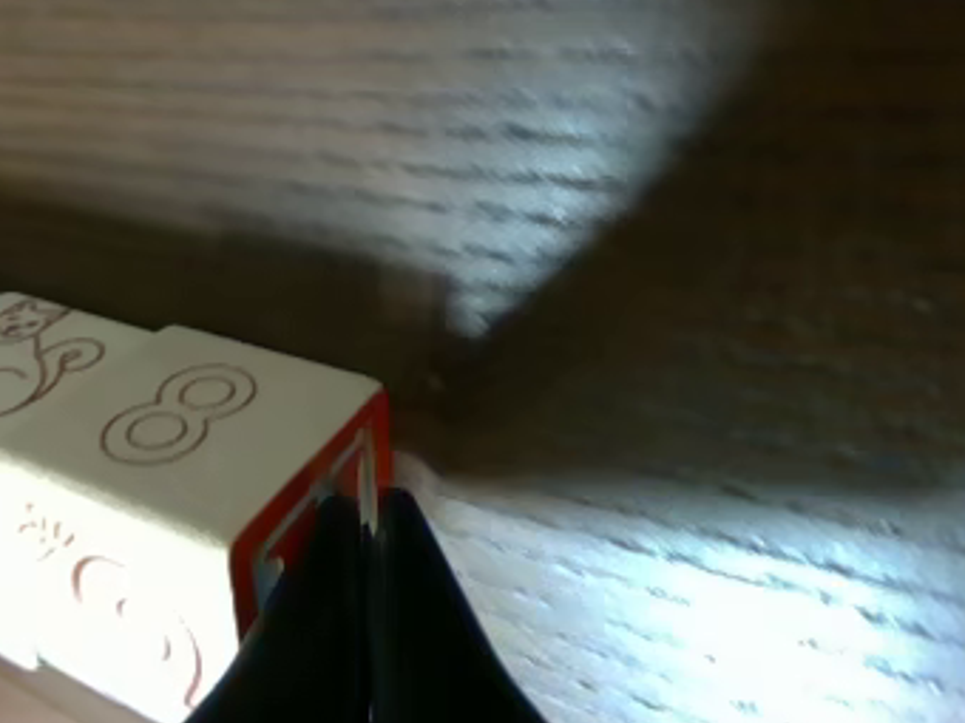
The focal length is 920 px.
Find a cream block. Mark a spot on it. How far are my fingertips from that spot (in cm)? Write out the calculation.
Where the fingertips would meet: pixel (344, 569), depth ~ 9.5 cm
Cream block: pixel (163, 477), depth ~ 9.0 cm
Forward = object depth - fingertip depth = 9.0 - 9.5 = -0.5 cm
Right of the fingertips ~ -1.8 cm
Down from the fingertips ~ -1.1 cm
Total distance = sqrt(forward**2 + right**2 + down**2) = sqrt((-0.5)**2 + (-1.8)**2 + (-1.1)**2) = 2.2 cm
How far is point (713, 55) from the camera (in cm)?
7.1
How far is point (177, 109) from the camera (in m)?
0.102
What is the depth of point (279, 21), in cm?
9.1
